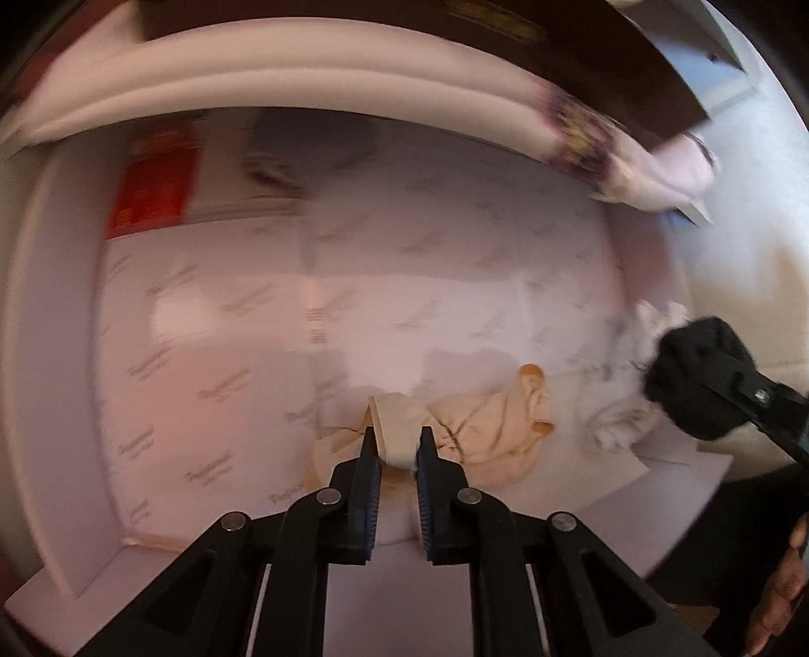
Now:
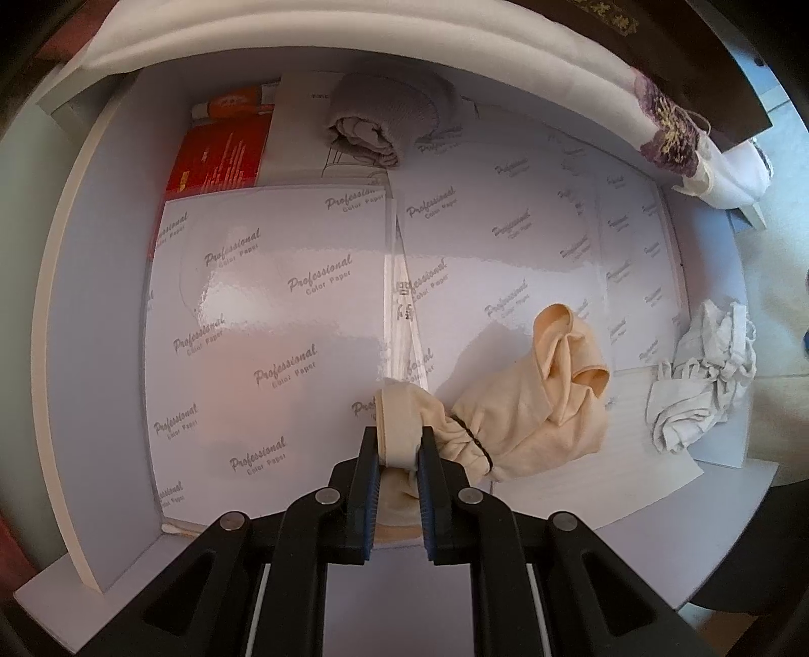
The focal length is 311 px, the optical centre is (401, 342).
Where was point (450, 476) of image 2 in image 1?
on the gripper
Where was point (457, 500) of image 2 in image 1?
on the gripper
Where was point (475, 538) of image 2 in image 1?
on the gripper
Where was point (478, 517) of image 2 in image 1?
on the gripper
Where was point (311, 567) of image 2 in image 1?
on the gripper
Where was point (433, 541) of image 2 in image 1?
on the gripper
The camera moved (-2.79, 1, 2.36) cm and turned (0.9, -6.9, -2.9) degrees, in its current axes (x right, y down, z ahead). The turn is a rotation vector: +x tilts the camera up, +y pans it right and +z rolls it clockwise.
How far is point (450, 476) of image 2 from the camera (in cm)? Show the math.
In image 1: it moves with the camera, so can't triangulate
Depth: about 8.8 cm
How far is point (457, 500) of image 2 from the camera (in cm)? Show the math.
In image 1: it moves with the camera, so can't triangulate
Depth: about 7.5 cm
